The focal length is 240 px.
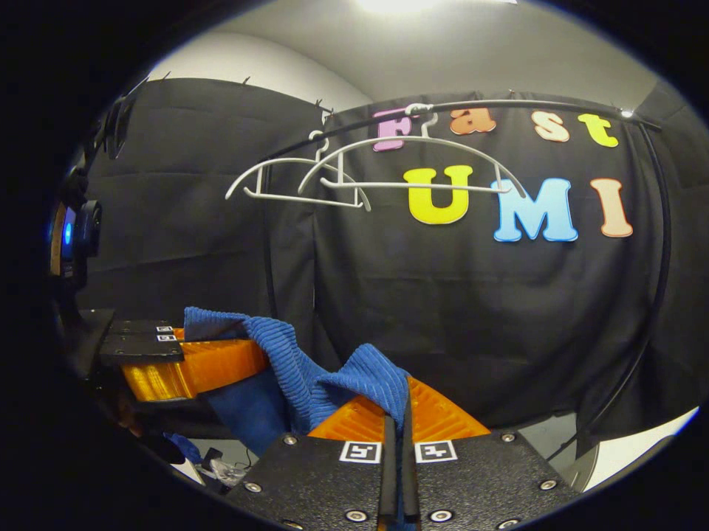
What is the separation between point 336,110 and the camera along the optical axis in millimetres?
1220

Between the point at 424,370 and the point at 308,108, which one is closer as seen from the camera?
the point at 424,370

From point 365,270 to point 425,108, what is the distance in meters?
0.835

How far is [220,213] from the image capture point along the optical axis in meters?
0.830

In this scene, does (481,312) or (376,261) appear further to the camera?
(376,261)

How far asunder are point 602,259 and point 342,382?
103.3cm

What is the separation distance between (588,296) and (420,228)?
30.57 inches

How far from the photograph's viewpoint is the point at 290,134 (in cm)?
110.2

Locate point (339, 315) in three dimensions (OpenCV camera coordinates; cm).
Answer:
(-7.8, 27.1, 112.4)

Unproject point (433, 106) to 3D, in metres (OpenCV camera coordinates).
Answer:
(0.116, -0.308, 0.298)

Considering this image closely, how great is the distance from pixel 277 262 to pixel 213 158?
2.044ft

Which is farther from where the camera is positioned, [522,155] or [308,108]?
[308,108]

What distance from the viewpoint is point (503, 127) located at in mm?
745

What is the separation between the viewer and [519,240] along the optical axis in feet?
2.398

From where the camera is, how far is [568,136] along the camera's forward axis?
0.561 metres

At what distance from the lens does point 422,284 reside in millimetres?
929

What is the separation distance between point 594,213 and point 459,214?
60.0 centimetres

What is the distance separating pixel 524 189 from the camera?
72.4 cm

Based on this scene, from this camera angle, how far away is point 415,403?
0.323 feet

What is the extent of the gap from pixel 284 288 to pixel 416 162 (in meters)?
0.901

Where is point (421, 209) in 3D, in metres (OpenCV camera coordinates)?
(0.278, -0.276, 0.954)
